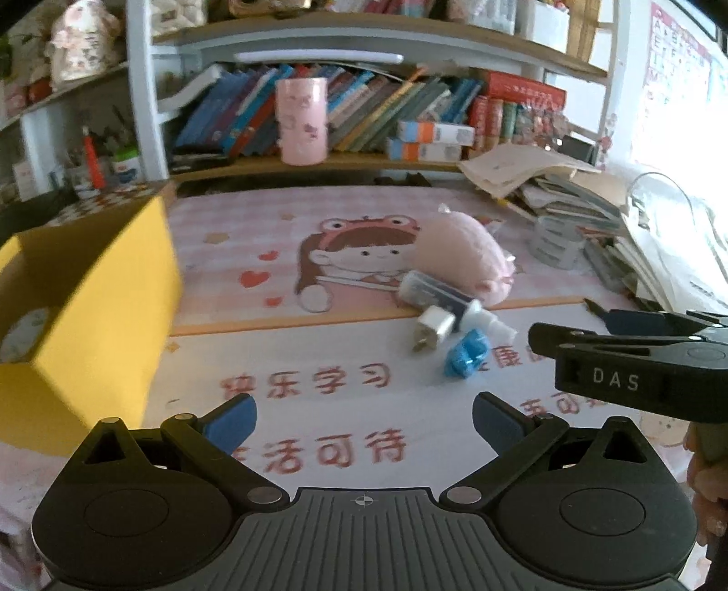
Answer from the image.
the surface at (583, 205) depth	0.46 metres
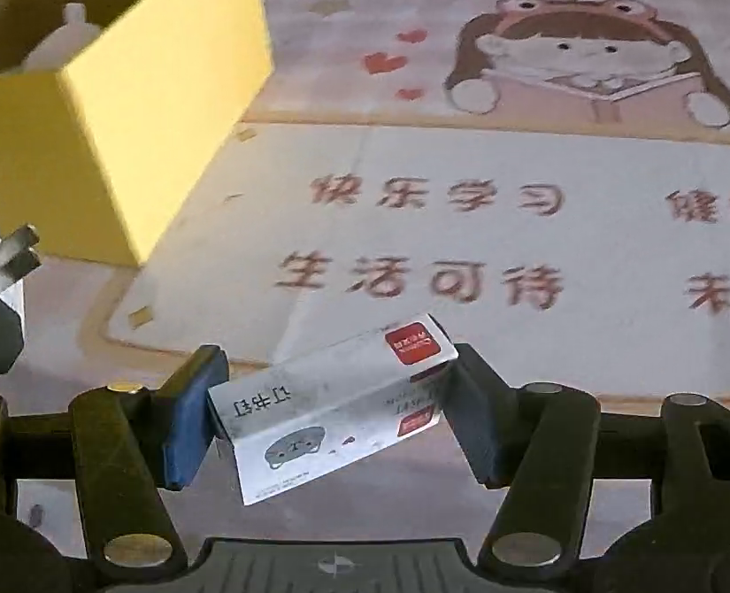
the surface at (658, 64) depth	0.43 metres
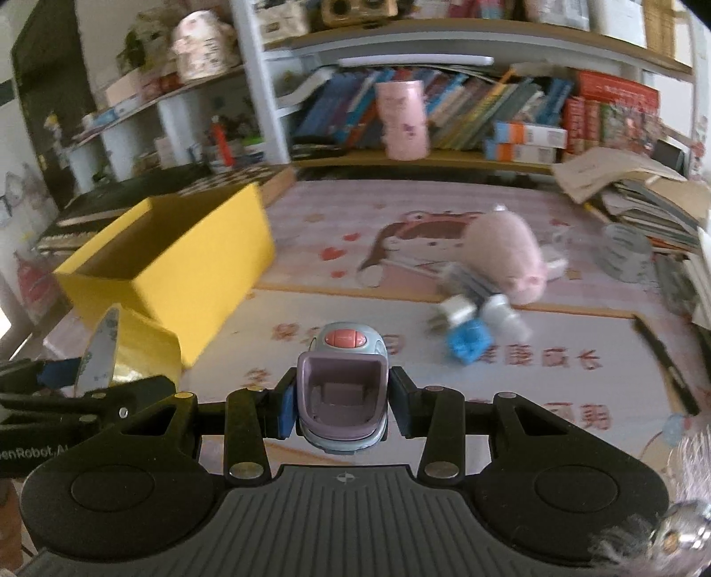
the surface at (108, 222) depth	0.78 metres
